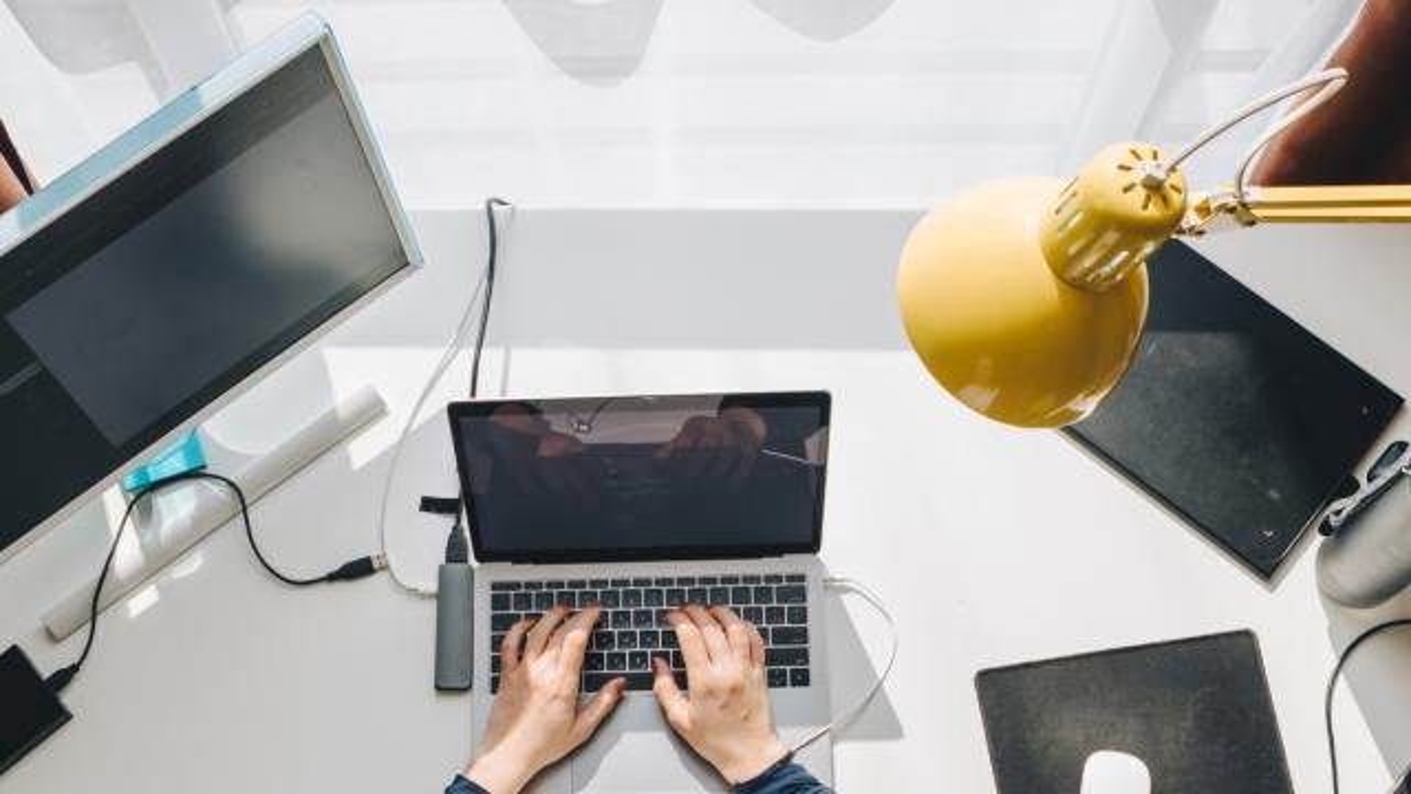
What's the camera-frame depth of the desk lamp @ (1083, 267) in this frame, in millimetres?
941 millimetres
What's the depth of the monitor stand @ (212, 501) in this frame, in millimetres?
1378 millimetres
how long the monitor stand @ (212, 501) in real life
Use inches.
13.3 inches
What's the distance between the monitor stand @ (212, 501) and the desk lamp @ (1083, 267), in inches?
30.6 inches
